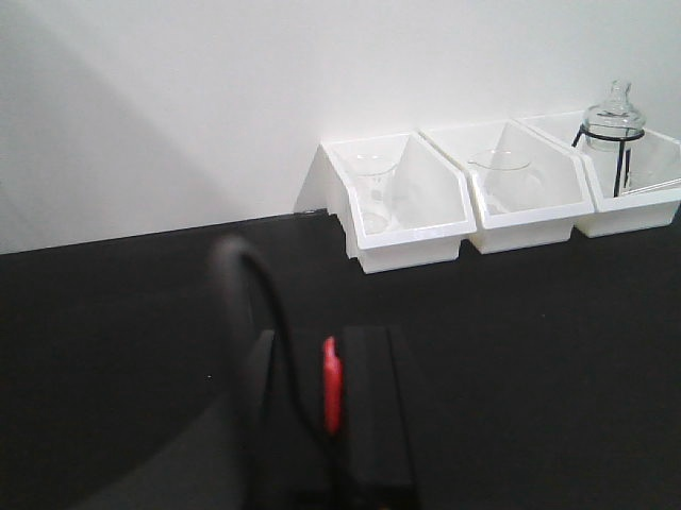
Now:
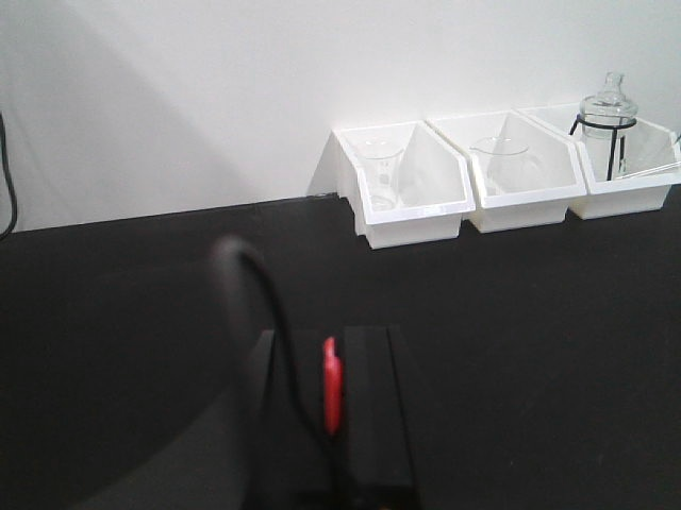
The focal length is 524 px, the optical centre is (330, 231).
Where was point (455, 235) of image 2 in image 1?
[455, 257]
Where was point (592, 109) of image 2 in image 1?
[597, 120]
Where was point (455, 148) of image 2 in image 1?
[453, 163]
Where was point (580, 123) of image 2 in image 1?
[584, 134]
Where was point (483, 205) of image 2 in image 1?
[485, 226]
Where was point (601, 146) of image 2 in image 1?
[607, 159]
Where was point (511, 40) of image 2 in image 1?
[509, 46]
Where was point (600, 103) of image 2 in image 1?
[606, 113]
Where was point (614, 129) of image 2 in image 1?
[621, 141]
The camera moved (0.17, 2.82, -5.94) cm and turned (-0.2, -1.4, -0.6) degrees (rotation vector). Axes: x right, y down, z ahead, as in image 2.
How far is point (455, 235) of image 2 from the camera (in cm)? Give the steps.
In image 1: (455, 257)
Lens distortion: small
With the camera's turn undone = (455, 257) rotated by (0.2, 1.4, 0.6) degrees = (468, 257)
Shift in y = 257 − 235 = 22 px
Pixels from centre = 257 − 231 = 26 px
Depth = (focal length × move down − pixels from centre × move ahead) ÷ shift = (524 × 2.82 − 26 × (-5.94)) ÷ 22 = (1477.68 − (-154.44)) ÷ 22 = 1632.12 ÷ 22 = 74.2 cm
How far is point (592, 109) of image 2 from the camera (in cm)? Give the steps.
In image 1: (597, 120)
Lens distortion: small
With the camera's turn undone = (597, 120) rotated by (0.2, 1.4, 0.6) degrees = (615, 120)
Shift in x = 615 − 592 = 23 px
Pixels from centre = 615 − 330 = 285 px
Depth = (focal length × move right − pixels from centre × move ahead) ÷ shift = (524 × 0.17 − 285 × (-5.94)) ÷ 23 = (89.08 − (-1692.9)) ÷ 23 = 1781.98 ÷ 23 = 77.5 cm
